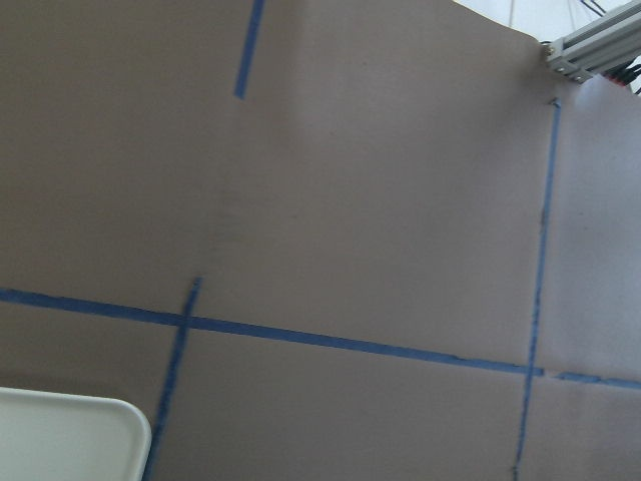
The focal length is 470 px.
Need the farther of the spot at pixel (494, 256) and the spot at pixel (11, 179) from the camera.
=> The spot at pixel (494, 256).
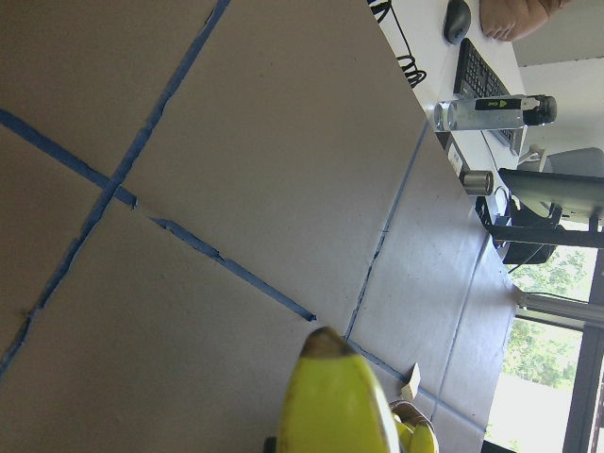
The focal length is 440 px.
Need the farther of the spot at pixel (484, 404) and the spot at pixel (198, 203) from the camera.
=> The spot at pixel (484, 404).
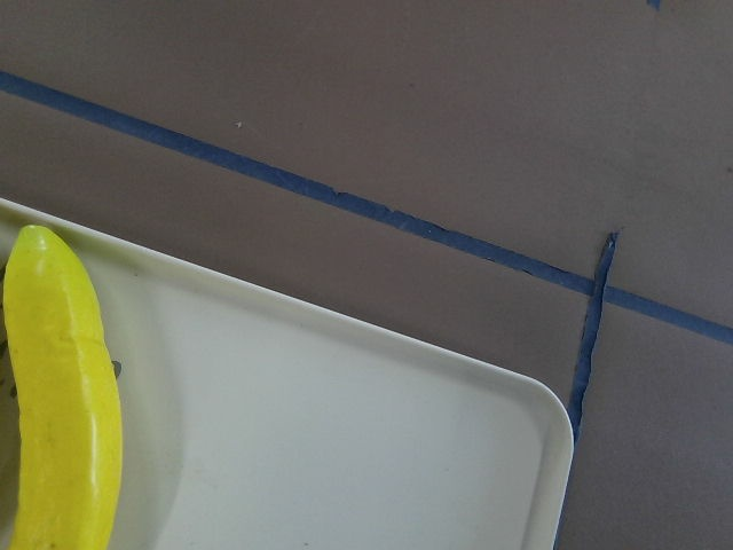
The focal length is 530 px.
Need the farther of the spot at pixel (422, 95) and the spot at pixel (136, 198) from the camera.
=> The spot at pixel (422, 95).
